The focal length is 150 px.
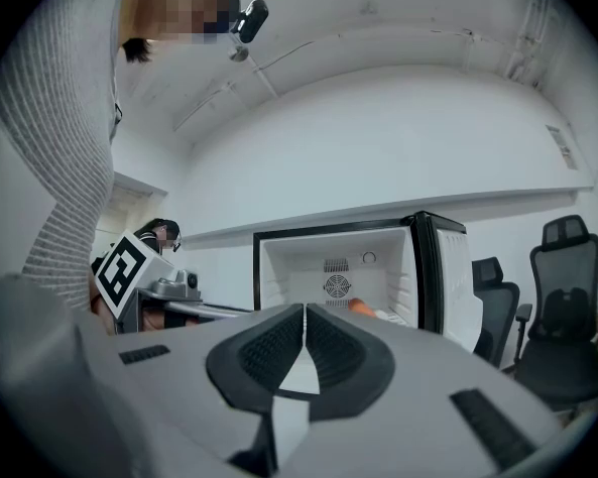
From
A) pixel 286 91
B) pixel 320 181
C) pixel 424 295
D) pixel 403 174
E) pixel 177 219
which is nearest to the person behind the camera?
pixel 424 295

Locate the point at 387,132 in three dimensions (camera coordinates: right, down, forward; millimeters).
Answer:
(674, -804, 906)

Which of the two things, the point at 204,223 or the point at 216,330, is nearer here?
the point at 216,330

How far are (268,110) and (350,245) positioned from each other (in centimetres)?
190.9

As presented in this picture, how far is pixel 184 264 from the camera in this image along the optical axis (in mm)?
1818

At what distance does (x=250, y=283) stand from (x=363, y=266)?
1.119m

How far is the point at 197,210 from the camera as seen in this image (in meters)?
1.695

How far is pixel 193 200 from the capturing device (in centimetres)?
176.9

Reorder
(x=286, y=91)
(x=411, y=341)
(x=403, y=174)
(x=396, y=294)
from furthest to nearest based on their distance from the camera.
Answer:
(x=286, y=91) → (x=403, y=174) → (x=396, y=294) → (x=411, y=341)

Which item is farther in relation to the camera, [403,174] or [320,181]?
[320,181]

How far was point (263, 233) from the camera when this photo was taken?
0.408 metres

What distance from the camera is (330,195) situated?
1.047m

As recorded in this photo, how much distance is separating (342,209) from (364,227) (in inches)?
27.42

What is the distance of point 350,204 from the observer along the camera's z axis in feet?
3.222

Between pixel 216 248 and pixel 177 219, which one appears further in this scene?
pixel 177 219

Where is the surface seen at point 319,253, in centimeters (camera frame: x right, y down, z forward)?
(7.5, 5.5, 56.4)

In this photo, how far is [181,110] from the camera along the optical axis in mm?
1527

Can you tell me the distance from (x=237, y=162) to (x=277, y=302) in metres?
1.589

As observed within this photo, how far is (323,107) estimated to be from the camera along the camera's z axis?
115.9 cm

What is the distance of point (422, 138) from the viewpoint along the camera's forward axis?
796mm

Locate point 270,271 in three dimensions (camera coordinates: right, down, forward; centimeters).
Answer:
(-8.0, 9.3, 42.5)

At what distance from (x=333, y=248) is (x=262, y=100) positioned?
2.145 m

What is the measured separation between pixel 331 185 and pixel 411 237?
0.841 meters
